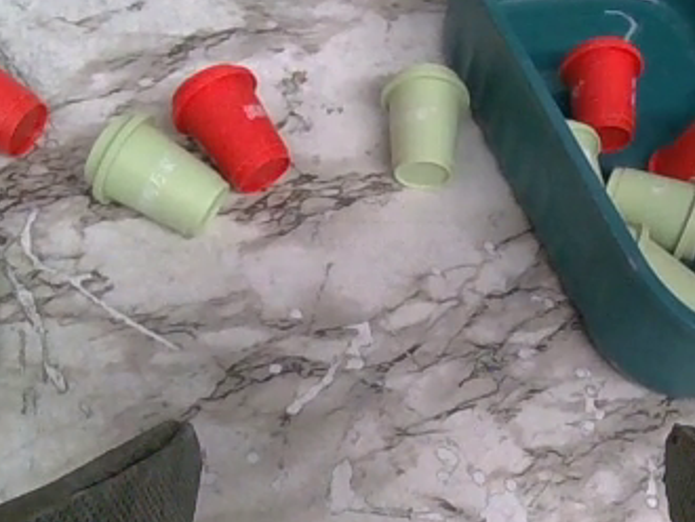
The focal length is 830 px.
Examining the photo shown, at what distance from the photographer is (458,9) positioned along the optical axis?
0.354 m

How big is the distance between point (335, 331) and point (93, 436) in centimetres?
9.1

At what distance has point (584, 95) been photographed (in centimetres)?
35.7

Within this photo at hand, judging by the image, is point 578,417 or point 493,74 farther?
point 493,74

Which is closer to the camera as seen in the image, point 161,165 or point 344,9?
point 161,165

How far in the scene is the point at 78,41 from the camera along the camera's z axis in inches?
14.54

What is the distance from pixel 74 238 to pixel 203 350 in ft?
0.214

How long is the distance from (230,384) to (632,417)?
0.497 feet

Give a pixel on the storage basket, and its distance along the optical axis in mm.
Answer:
(691, 363), 269 mm

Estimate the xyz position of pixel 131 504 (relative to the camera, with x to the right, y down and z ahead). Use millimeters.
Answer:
(-31, 36, 121)

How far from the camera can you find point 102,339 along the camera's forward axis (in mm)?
296

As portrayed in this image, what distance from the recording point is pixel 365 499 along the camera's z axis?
0.902ft

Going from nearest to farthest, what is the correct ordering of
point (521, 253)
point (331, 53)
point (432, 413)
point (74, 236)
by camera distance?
point (432, 413)
point (74, 236)
point (521, 253)
point (331, 53)

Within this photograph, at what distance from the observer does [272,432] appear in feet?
0.933

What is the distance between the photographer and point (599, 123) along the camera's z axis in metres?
0.351

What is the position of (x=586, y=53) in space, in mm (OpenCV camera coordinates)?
(104, -90, 359)

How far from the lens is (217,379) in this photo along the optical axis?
0.293 m

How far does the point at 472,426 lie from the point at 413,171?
0.107 m
